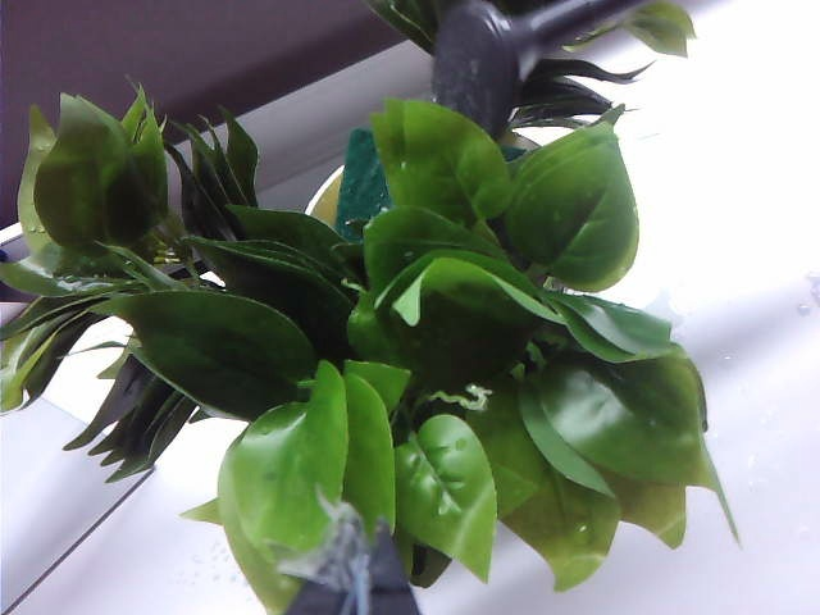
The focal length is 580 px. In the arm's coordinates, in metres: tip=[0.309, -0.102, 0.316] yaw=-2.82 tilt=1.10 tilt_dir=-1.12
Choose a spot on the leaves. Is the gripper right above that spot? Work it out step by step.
Leaves: pixel (437, 308)
Going straight down, the gripper lands: below the picture
Offset right in the picture ≈ 0.002 m
Offset up in the picture ≈ 0.076 m
Picture right, in the arm's axes = (cos(yaw), sin(yaw)) = (cos(-2.82), sin(-2.82)) = (-0.949, -0.316)
Picture up, in the arm's axes = (-sin(yaw), cos(yaw)) = (0.316, -0.949)
Move = offset right · picture right + offset up · picture up = 0.002 · (-0.949, -0.316) + 0.076 · (0.316, -0.949) = (0.022, -0.073) m
New position = tip + move = (0.309, -0.102) + (0.022, -0.073) = (0.331, -0.175) m
Length of the move = √(0.022² + (-0.073)²) = 0.076 m
Lined up (within 0.02 m)? 0.076 ≥ 0.02, so no
